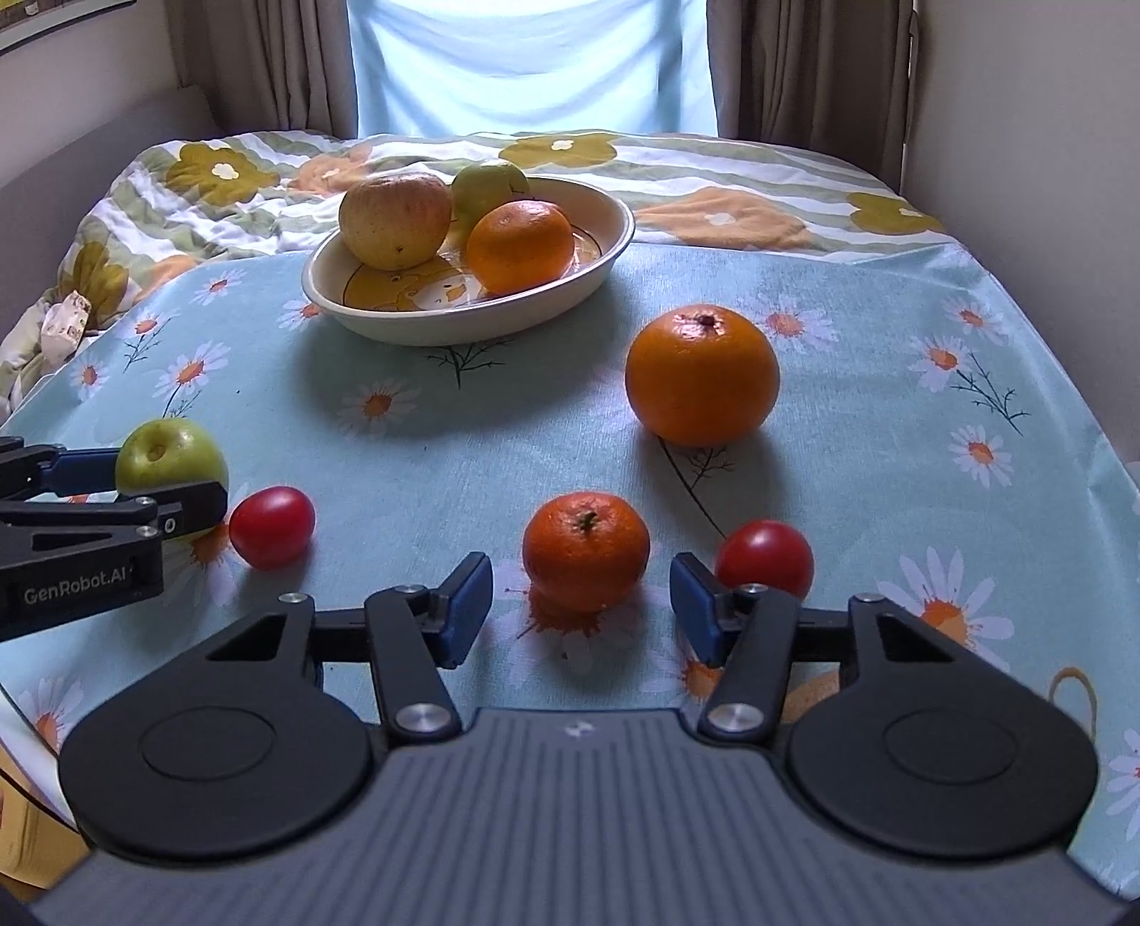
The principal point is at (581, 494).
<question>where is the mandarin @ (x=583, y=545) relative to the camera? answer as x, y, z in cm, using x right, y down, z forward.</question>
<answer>0.2, 3.0, 15.1</answer>
